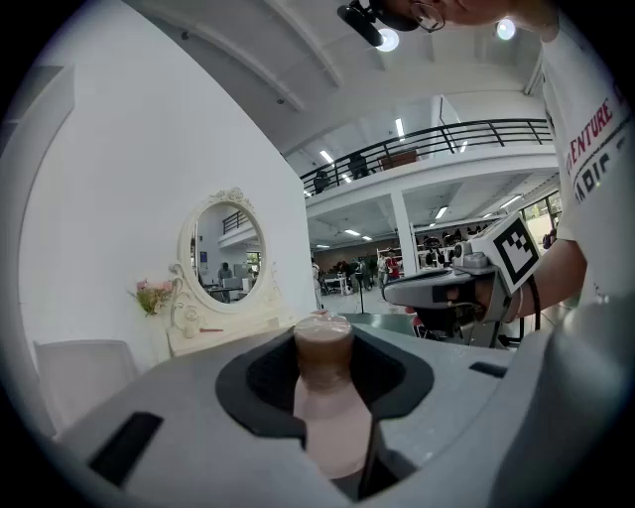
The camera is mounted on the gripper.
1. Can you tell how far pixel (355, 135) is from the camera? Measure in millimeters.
Maybe 3800 mm.
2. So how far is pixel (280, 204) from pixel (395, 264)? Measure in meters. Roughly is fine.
roughly 4.54 m
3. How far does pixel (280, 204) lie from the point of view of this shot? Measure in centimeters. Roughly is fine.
It's roughly 119 cm from the lens.
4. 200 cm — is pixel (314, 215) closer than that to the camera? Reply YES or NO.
NO.
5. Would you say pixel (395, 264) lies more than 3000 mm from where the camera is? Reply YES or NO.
YES.
